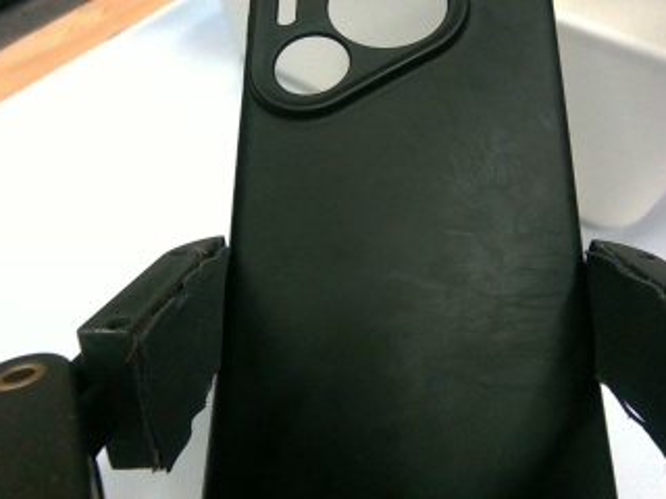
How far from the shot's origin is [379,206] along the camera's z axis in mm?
90

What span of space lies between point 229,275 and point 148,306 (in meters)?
0.023

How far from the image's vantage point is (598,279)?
8.1cm

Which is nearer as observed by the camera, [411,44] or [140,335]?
[140,335]

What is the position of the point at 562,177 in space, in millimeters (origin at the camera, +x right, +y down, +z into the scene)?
(47, -15, 89)

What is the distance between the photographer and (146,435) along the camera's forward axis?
6.4 centimetres

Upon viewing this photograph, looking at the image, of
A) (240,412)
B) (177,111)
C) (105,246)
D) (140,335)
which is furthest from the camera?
(177,111)

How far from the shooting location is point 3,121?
0.962 ft

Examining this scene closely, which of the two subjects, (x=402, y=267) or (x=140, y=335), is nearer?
(x=140, y=335)

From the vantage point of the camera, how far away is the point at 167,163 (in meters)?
0.261

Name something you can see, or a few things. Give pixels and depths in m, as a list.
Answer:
- black case (400,240): 0.088 m

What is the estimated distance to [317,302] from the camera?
0.086 metres

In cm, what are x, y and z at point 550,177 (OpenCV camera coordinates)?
(4.4, -1.5, 8.9)

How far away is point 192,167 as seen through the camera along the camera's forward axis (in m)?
0.258

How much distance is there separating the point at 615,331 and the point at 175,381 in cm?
7.4

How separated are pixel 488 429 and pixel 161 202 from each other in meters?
0.212

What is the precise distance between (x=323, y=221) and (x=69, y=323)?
0.570ft

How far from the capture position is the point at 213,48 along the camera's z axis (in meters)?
0.317
